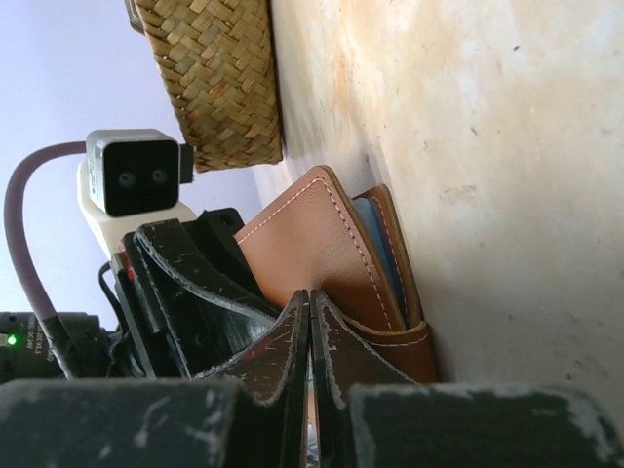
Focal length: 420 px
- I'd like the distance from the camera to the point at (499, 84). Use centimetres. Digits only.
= 5.7
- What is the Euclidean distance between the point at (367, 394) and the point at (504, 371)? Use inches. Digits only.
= 2.0
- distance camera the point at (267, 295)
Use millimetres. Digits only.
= 167
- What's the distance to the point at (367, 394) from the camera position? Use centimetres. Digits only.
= 3.3
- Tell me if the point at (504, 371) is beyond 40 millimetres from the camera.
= Yes
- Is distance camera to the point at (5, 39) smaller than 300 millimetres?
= No
